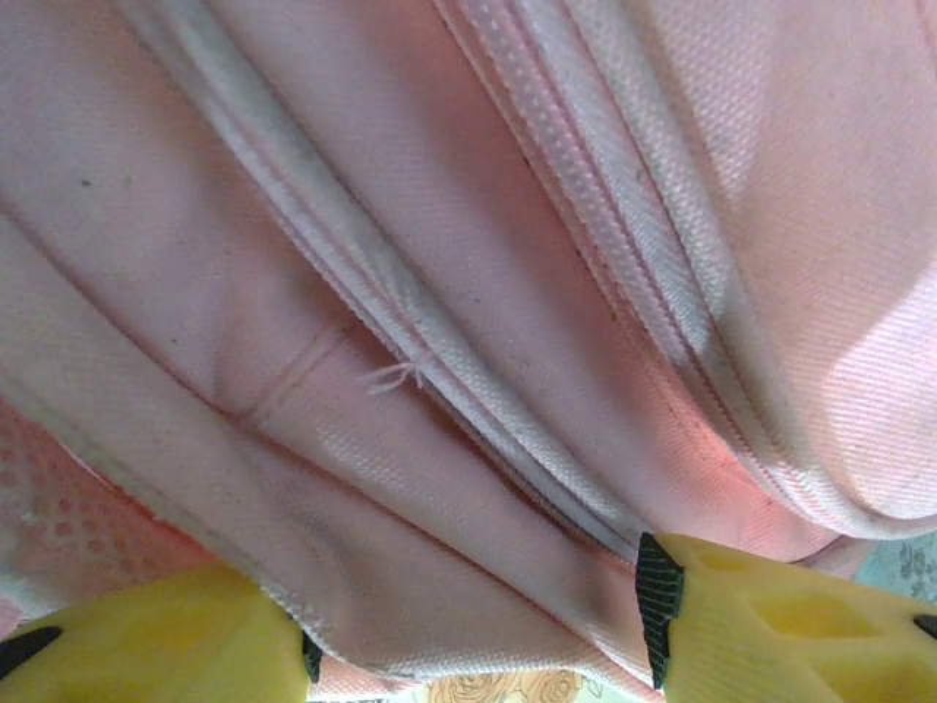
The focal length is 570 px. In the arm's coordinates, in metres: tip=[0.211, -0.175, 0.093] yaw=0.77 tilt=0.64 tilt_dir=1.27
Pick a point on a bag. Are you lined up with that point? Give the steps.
Bag: at (441, 293)
Going straight down, the gripper lands at: (484, 561)
Gap right in the image: about -0.012 m
Gap up in the image: about 0.045 m
Image right, in the arm's axes = (cos(yaw), sin(yaw)) = (cos(0.77), sin(0.77)) = (0.718, 0.696)
Image up, in the arm's axes = (-sin(yaw), cos(yaw)) = (-0.696, 0.718)
Move = gap right * image right + gap up * image up = -0.012 * (0.718, 0.696) + 0.045 * (-0.696, 0.718) = (-0.040, 0.024) m
Target = tip + move = (0.211, -0.175) + (-0.040, 0.024) = (0.171, -0.151) m
Distance to move = sqrt((-0.040)^2 + 0.024^2) = 0.047 m
Lined up (within 0.02 m)? 0.047 >= 0.02, so no
